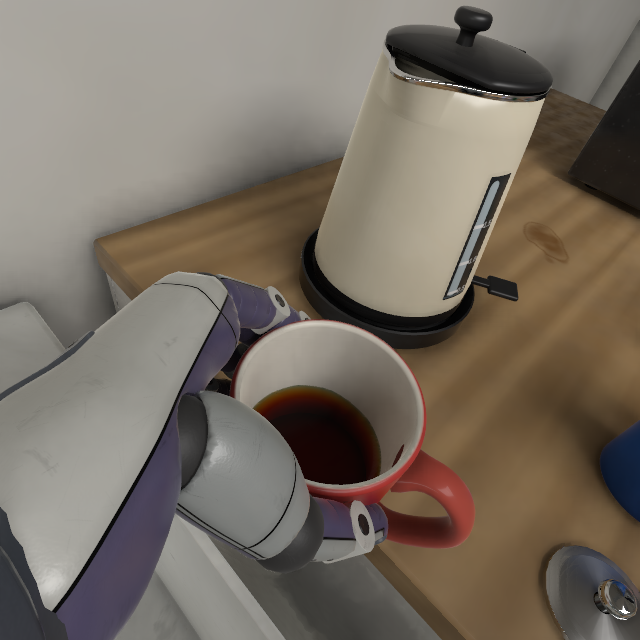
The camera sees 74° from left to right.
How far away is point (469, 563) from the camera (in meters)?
0.273

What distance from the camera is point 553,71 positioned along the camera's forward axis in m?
1.062

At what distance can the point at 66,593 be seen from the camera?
6.1cm

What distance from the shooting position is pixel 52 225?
1.268 ft

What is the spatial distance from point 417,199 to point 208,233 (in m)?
0.244

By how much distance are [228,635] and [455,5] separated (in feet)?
2.677

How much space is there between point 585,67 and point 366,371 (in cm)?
147.7

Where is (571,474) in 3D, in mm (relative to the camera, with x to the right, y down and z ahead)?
(197, 121, 330)

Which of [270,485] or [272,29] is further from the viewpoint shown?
[272,29]

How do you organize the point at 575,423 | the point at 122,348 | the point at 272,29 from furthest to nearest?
the point at 272,29
the point at 575,423
the point at 122,348

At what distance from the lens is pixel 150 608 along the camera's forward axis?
510mm

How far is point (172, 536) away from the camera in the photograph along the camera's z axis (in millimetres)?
347

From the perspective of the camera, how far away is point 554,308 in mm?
470

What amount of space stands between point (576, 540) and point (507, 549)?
5.5 cm

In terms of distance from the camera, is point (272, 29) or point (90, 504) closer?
point (90, 504)

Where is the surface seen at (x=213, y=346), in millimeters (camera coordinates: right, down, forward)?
(-29, 7, 116)

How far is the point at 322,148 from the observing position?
1.955 feet

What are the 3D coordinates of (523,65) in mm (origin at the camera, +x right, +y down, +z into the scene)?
(132, -165, 274)

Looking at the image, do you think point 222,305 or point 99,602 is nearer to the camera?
point 99,602

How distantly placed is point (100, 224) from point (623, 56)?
1.737m

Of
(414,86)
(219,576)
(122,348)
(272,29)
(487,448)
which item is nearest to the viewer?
(122,348)

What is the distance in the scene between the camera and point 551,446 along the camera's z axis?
1.132 feet

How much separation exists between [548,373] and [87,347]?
409 mm
